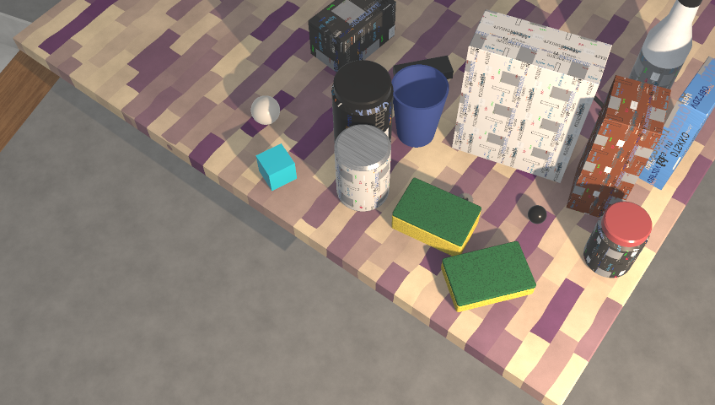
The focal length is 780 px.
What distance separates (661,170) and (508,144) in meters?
0.21

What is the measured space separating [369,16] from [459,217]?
35.2 centimetres

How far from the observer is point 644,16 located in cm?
127.2

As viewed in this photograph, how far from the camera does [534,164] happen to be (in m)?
1.09

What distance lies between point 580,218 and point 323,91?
0.43 meters

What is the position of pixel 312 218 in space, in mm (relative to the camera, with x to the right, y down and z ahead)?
(-63, 22, 1080)

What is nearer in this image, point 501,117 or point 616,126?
point 616,126

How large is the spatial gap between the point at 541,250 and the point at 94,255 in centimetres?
124.9

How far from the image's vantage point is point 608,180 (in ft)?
3.28

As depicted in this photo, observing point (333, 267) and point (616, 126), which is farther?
point (333, 267)

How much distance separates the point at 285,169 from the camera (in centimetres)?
107.9

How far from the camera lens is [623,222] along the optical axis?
3.139 feet

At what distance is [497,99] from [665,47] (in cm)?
24.2

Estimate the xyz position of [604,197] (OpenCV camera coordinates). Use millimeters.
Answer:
(328, -7, 1032)

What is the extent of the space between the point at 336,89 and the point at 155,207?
1.10 m

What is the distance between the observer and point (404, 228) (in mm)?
1050

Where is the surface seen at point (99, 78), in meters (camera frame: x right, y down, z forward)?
(-0.403, -0.194, 1.214)

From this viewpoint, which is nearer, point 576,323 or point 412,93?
point 576,323

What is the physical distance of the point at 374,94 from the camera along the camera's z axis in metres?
1.01

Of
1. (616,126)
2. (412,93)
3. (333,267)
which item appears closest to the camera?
(616,126)

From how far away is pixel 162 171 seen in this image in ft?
6.71

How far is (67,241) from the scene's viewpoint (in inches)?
76.29

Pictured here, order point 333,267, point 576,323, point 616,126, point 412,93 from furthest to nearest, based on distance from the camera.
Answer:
1. point 333,267
2. point 412,93
3. point 576,323
4. point 616,126
